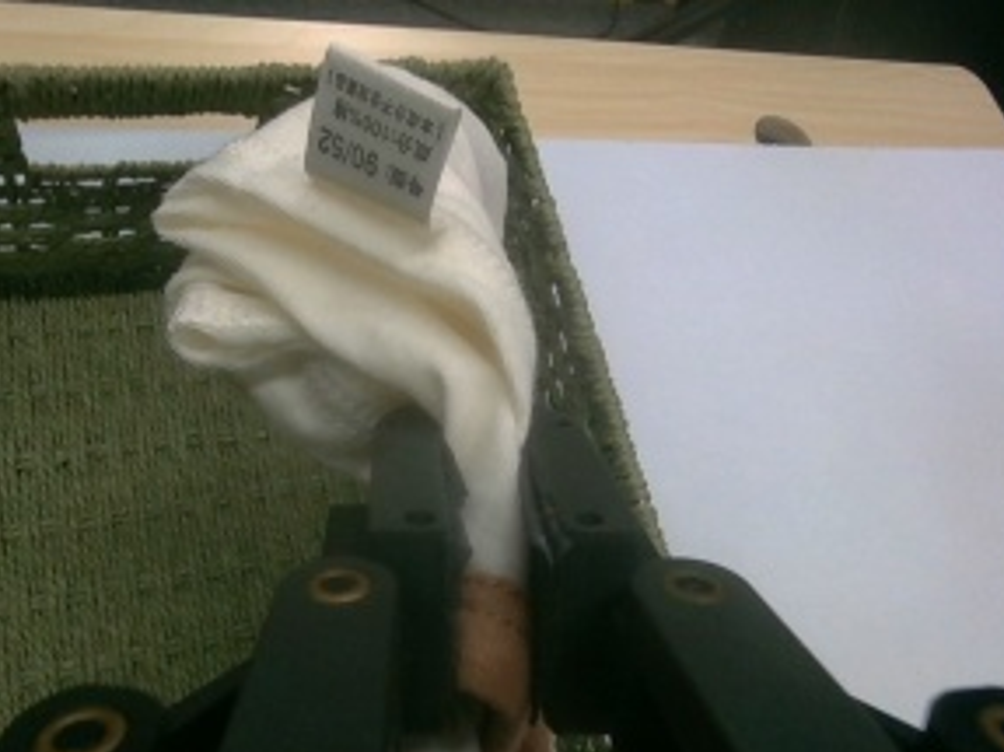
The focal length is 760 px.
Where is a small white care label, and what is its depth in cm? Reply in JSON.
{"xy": [386, 127], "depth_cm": 9.7}
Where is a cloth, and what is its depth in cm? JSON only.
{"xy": [351, 306], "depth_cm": 9.9}
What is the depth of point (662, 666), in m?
0.063
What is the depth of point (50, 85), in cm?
23.4
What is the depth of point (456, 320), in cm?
9.8
